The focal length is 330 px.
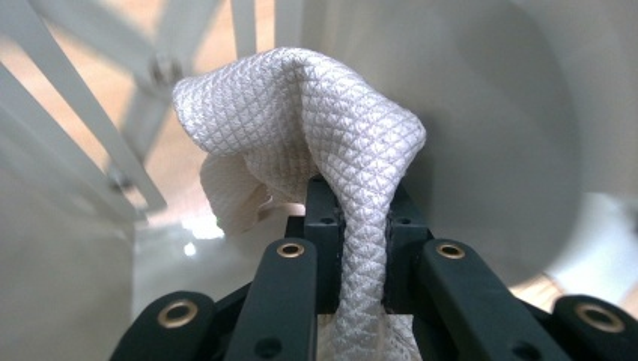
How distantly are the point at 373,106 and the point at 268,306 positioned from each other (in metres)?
0.056

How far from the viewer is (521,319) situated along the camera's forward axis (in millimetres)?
52

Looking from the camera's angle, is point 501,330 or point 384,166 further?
point 384,166

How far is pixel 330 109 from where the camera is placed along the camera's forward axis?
8.5cm

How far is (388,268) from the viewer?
79 mm

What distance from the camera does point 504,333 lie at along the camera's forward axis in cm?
4.9

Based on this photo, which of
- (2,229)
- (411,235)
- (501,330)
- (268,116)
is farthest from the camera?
(2,229)

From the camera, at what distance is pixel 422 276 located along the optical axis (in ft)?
0.230

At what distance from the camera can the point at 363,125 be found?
3.29 inches

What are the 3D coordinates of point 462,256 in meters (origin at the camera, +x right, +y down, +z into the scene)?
(0.030, 0.016, 0.069)

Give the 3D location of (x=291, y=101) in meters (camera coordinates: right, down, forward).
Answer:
(-0.008, -0.023, 0.094)

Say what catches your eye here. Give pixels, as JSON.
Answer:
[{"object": "curved grey plate", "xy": [510, 113]}, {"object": "cloth", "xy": [316, 113]}]

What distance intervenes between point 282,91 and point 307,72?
1.0cm

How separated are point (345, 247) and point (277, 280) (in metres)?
0.024

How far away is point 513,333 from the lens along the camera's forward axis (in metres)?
0.049

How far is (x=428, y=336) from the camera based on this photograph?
2.73 inches

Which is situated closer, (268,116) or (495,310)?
(495,310)

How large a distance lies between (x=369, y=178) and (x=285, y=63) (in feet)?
0.125
